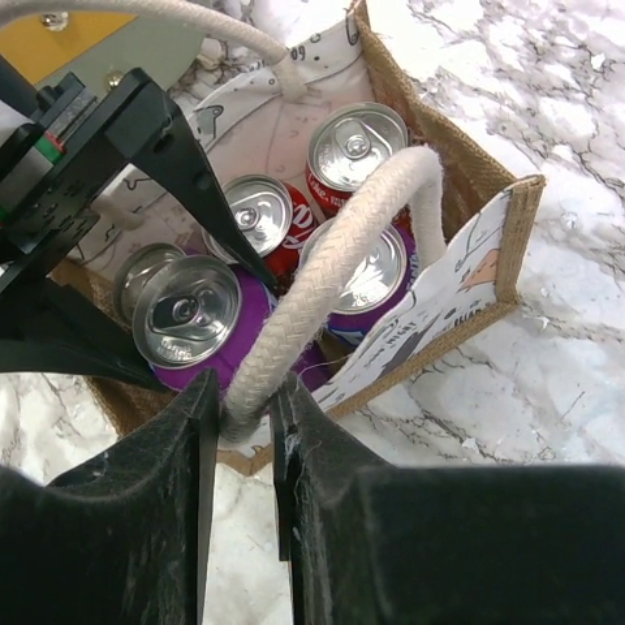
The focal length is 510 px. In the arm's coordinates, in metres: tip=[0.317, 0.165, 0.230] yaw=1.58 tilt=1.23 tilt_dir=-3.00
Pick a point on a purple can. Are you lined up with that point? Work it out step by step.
Purple can: pixel (202, 311)
Where the gripper would land if lowered straight down: (363, 438)
Gap right in the image ≈ -0.041 m
Gap up in the image ≈ 0.042 m
Image right, in the arm's axes = (cos(yaw), sin(yaw)) = (cos(1.58), sin(1.58)) = (-0.009, 1.000)
Image up, in the arm's axes = (-sin(yaw), cos(yaw)) = (-1.000, -0.009)
Move = gap right × image right + gap up × image up = -0.041 × (-0.009, 1.000) + 0.042 × (-1.000, -0.009) = (-0.042, -0.041) m
Target = tip + move = (0.317, 0.165) + (-0.042, -0.041) = (0.275, 0.124) m
Length of the move = √((-0.042)² + (-0.041)²) = 0.059 m
Lined up (within 0.02 m)? 0.059 ≥ 0.02, so no
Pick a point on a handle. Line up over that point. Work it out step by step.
Handle: pixel (410, 179)
Where the gripper would land if lowered straight down: (363, 438)
Gap right in the image ≈ 0.052 m
Gap up in the image ≈ 0.041 m
Image right, in the arm's axes = (cos(yaw), sin(yaw)) = (cos(1.58), sin(1.58)) = (-0.009, 1.000)
Image up, in the arm's axes = (-sin(yaw), cos(yaw)) = (-1.000, -0.009)
Move = gap right × image right + gap up × image up = 0.052 × (-0.009, 1.000) + 0.041 × (-1.000, -0.009) = (-0.041, 0.052) m
Target = tip + move = (0.317, 0.165) + (-0.041, 0.052) = (0.276, 0.217) m
Length of the move = √((-0.041)² + 0.052²) = 0.066 m
Lined up before the move (within 0.02 m)? 0.066 ≥ 0.02, so no
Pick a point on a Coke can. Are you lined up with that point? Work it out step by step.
Coke can: pixel (274, 215)
Where the gripper would land if lowered straight down: (363, 438)
Gap right in the image ≈ -0.022 m
Gap up in the image ≈ 0.109 m
Image right, in the arm's axes = (cos(yaw), sin(yaw)) = (cos(1.58), sin(1.58)) = (-0.009, 1.000)
Image up, in the arm's axes = (-sin(yaw), cos(yaw)) = (-1.000, -0.009)
Move = gap right × image right + gap up × image up = -0.022 × (-0.009, 1.000) + 0.109 × (-1.000, -0.009) = (-0.109, -0.023) m
Target = tip + move = (0.317, 0.165) + (-0.109, -0.023) = (0.208, 0.142) m
Length of the move = √((-0.109)² + (-0.023)²) = 0.111 m
Lined up (within 0.02 m)? 0.111 ≥ 0.02, so no
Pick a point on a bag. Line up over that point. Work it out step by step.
Bag: pixel (250, 130)
Where the gripper would land if lowered straight down: (363, 438)
Gap right in the image ≈ -0.032 m
Gap up in the image ≈ 0.159 m
Image right, in the arm's axes = (cos(yaw), sin(yaw)) = (cos(1.58), sin(1.58)) = (-0.009, 1.000)
Image up, in the arm's axes = (-sin(yaw), cos(yaw)) = (-1.000, -0.009)
Move = gap right × image right + gap up × image up = -0.032 × (-0.009, 1.000) + 0.159 × (-1.000, -0.009) = (-0.159, -0.033) m
Target = tip + move = (0.317, 0.165) + (-0.159, -0.033) = (0.158, 0.132) m
Length of the move = √((-0.159)² + (-0.033)²) = 0.162 m
Lined up before the move (within 0.02 m)? 0.162 ≥ 0.02, so no
